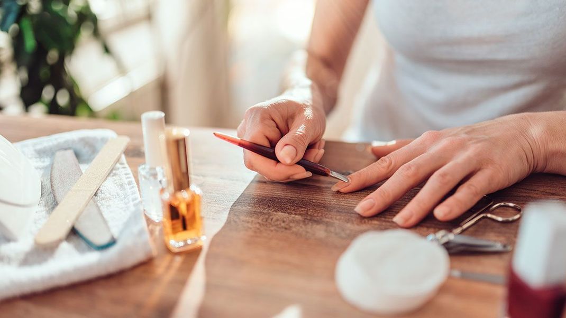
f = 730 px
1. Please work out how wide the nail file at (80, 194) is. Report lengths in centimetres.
1.6
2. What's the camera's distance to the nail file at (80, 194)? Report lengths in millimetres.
531
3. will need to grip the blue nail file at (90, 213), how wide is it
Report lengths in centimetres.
2.5
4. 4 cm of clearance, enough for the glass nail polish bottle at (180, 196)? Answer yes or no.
yes
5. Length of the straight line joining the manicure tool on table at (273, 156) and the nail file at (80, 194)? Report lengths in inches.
5.8
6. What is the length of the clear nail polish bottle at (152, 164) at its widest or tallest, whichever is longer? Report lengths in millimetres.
78
